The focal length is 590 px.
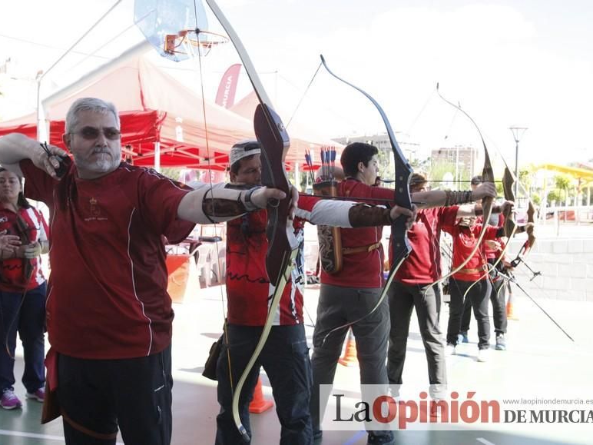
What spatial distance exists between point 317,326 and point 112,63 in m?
3.11

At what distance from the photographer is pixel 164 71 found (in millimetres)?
7571

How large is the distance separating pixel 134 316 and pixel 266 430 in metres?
1.93

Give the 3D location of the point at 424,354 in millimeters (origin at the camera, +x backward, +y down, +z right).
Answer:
(-5346, 1187, 1148)

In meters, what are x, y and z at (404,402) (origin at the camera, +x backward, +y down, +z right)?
(-3.86, 1.17, 0.70)

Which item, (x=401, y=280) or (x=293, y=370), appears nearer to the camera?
(x=293, y=370)

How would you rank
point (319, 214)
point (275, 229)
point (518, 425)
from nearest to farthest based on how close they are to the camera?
point (275, 229)
point (319, 214)
point (518, 425)

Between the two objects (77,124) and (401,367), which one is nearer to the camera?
(77,124)

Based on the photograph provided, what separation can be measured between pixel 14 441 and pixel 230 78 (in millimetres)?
5540

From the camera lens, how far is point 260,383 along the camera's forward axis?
3847 mm

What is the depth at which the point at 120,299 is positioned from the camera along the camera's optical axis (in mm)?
1603

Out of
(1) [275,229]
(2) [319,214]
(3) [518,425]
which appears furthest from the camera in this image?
(3) [518,425]

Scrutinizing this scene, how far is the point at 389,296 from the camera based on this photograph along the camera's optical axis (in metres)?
3.65

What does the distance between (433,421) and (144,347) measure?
2.45 m

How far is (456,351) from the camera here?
18.0 feet

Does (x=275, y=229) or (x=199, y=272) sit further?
(x=199, y=272)

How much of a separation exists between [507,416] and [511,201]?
1.52 metres

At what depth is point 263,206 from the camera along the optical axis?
140 cm

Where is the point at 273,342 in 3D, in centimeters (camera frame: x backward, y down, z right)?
(-228, 46, -9)

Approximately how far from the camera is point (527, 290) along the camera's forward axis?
32.5ft

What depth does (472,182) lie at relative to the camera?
2.81 metres

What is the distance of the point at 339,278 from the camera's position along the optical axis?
115 inches

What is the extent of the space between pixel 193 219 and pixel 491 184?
1395 mm
